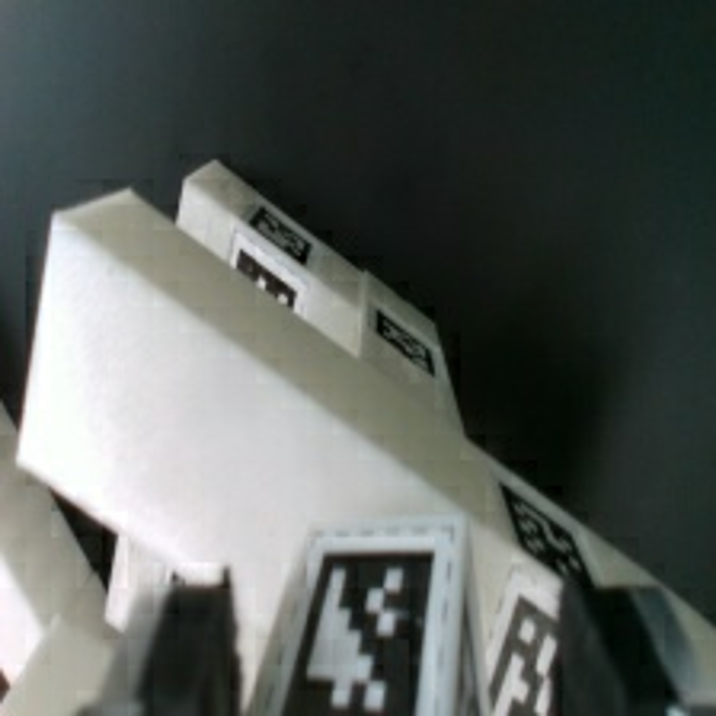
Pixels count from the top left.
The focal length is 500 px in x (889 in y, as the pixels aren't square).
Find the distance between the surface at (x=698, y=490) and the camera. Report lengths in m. 0.204 m
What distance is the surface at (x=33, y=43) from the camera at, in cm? 18.1 cm
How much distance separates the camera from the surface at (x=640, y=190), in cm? 18.6 cm
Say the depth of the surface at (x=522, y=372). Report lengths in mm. 197 mm
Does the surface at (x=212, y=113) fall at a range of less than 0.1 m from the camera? No
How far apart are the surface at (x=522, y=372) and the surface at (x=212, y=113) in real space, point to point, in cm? 12.9 cm
